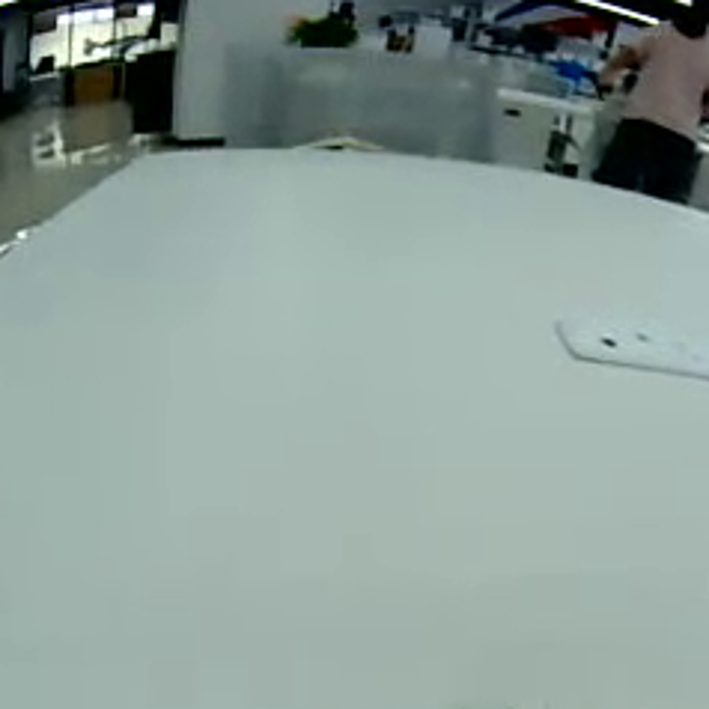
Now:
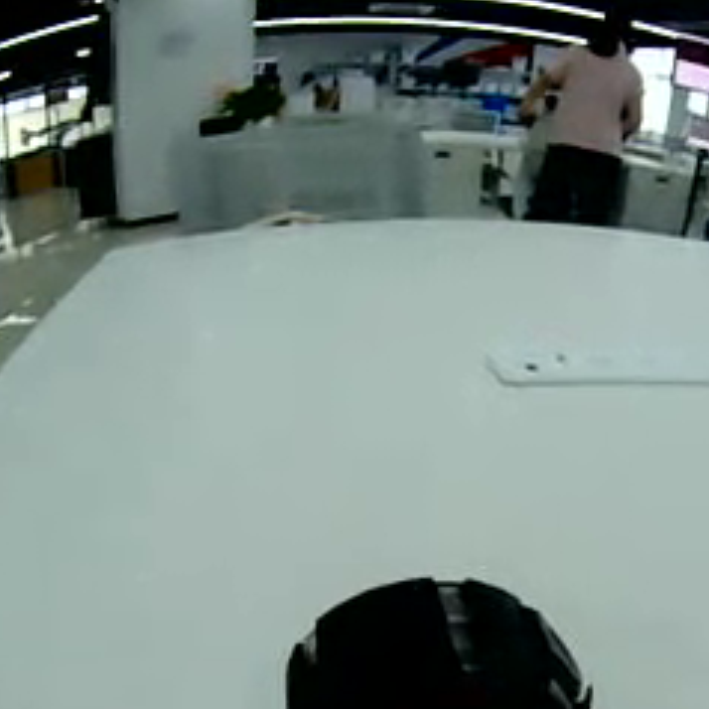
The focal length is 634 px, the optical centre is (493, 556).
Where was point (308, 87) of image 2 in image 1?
[382, 31]
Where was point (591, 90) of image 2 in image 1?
[674, 71]
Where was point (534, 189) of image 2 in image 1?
[602, 161]
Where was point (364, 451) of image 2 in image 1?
[395, 417]
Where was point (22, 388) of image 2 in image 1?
[10, 292]
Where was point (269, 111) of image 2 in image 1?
[339, 44]
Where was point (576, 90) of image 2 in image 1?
[658, 68]
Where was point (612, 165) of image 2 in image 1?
[685, 149]
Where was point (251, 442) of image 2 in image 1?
[255, 386]
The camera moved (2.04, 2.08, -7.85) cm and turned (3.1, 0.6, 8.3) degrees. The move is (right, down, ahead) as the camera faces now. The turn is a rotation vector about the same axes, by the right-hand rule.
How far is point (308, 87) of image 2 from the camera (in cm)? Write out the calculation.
Match in image 1: (382, 31)
Lens distortion: too large to triangulate
Depth by eye ≈ 458.7 cm
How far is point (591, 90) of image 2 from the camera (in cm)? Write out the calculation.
Match in image 1: (674, 71)
Lens distortion: too large to triangulate
Depth by eye ≈ 226.8 cm
